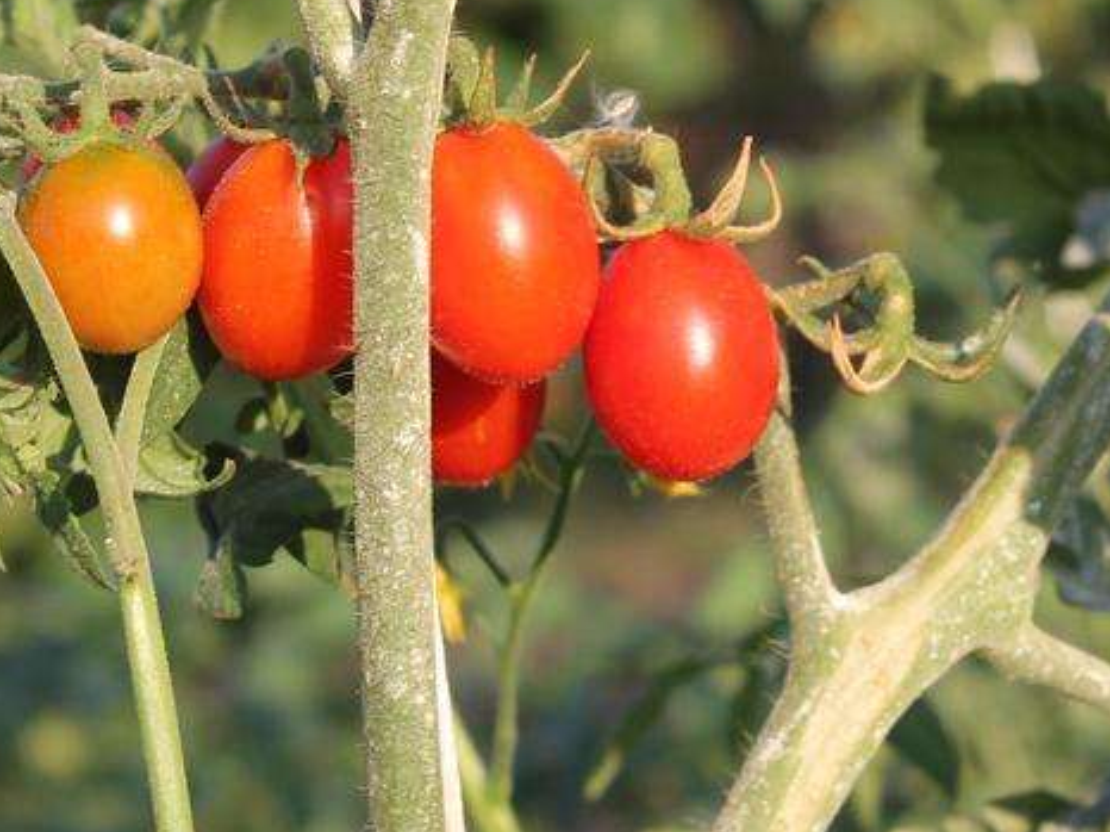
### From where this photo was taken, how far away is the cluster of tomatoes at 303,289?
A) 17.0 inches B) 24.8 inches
B) 24.8 inches

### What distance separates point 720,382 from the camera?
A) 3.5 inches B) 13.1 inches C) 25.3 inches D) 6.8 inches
C) 25.3 inches

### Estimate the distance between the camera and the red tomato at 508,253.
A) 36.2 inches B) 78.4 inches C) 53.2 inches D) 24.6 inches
D) 24.6 inches

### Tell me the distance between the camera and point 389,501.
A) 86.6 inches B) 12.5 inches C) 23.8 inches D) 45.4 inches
C) 23.8 inches

